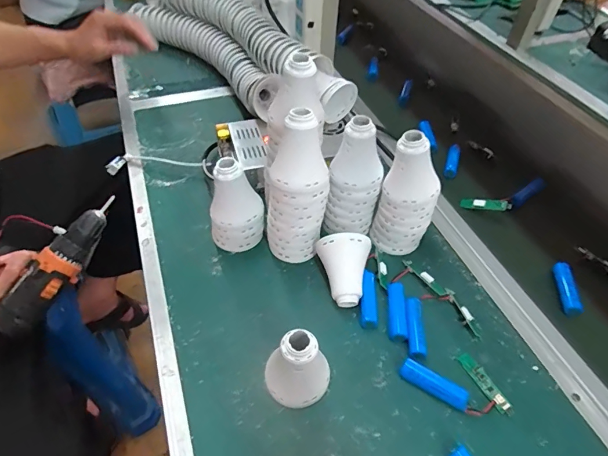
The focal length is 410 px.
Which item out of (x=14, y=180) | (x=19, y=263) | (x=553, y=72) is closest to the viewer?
(x=19, y=263)

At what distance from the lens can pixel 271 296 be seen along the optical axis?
19.27 inches

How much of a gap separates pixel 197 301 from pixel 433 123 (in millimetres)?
511

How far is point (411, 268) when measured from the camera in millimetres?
515

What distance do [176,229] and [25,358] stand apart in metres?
0.258

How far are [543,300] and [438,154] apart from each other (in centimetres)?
27.7

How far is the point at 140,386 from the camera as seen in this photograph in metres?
1.044

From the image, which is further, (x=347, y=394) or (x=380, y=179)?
(x=380, y=179)

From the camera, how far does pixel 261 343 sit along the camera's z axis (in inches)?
17.64

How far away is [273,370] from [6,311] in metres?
0.365

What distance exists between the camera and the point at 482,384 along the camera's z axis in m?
0.421

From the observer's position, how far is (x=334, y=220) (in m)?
0.528

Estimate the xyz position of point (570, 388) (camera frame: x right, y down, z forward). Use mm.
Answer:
(274, 165, 425)

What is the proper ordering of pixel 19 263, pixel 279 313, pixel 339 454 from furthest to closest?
pixel 19 263 → pixel 279 313 → pixel 339 454

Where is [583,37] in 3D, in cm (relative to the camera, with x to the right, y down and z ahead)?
(68.4, -46.6, 100.7)

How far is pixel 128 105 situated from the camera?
0.757 meters

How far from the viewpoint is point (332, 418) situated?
399 mm

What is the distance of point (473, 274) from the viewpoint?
1.708 ft

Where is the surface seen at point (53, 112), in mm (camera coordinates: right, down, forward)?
(-1300, -598, 2139)

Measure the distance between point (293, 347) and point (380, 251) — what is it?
0.209 meters

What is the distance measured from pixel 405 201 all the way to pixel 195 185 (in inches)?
12.43

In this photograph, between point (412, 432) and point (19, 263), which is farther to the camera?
point (19, 263)

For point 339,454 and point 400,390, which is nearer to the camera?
point 339,454
